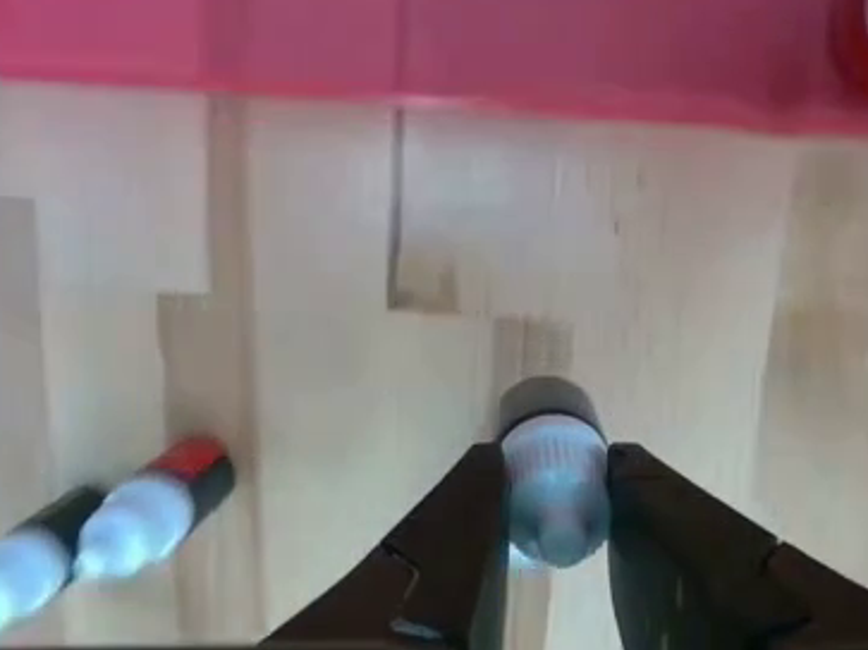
Does the small bottle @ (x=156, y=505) measure less than 0.033 meters in width? Write 1 for yes and 0 for no. Answer: 1
Identify the direction, left or right, in which the small bottle must move to be horizontally centred in the picture. Answer: right
